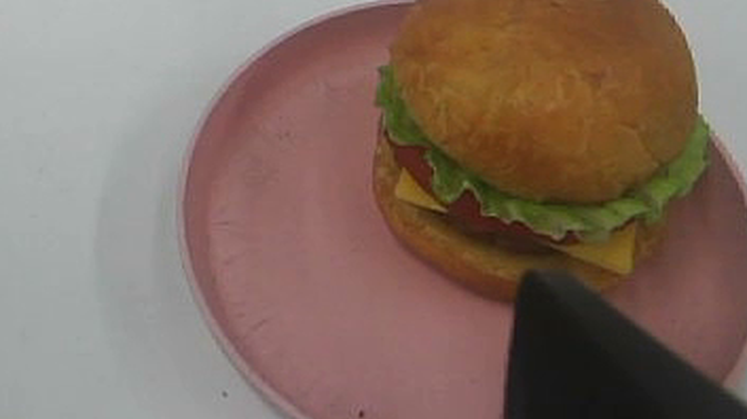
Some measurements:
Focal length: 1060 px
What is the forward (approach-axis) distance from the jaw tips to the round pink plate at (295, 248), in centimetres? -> Approximately 23.9 centimetres
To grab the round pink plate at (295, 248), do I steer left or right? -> Right
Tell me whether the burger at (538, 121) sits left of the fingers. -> No
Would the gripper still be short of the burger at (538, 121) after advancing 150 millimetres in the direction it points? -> Yes
